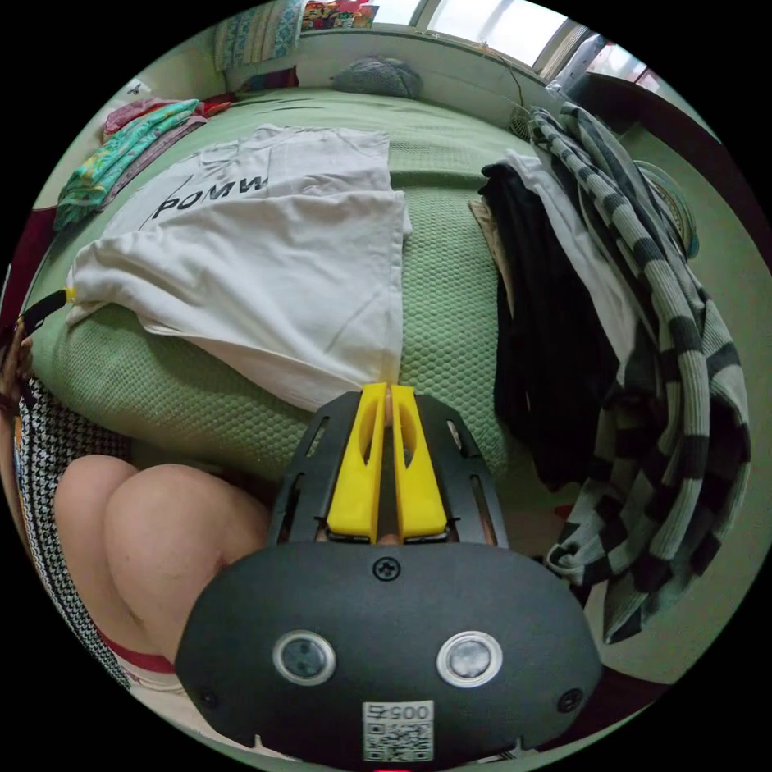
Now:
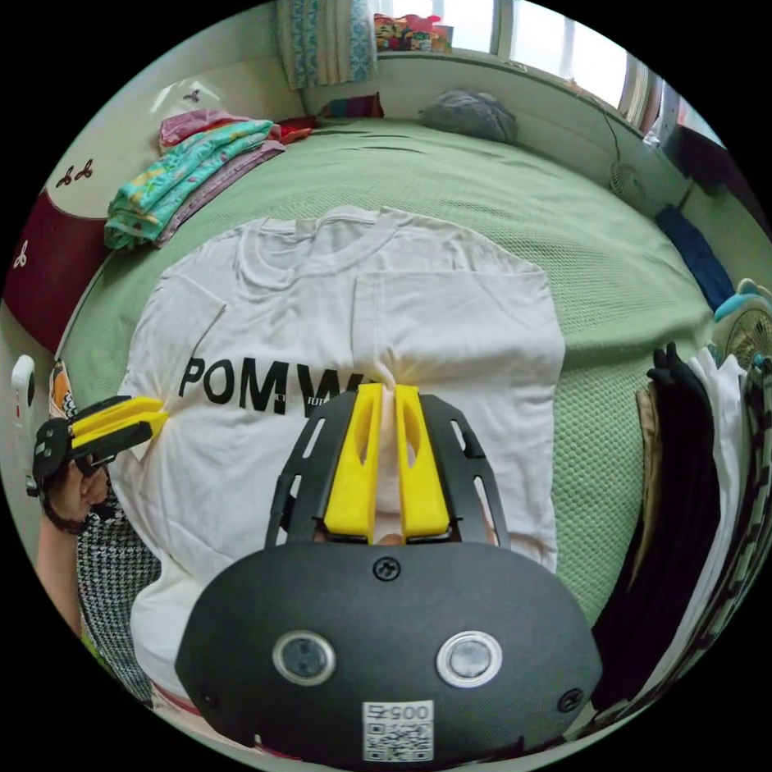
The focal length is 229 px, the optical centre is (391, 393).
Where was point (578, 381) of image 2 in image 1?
[404, 191]
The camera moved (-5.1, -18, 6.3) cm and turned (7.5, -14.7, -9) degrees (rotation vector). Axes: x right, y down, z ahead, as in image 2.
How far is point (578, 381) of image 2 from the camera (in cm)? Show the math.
In image 1: (404, 191)
Lens distortion: too large to triangulate
Depth ≈ 14.9 cm
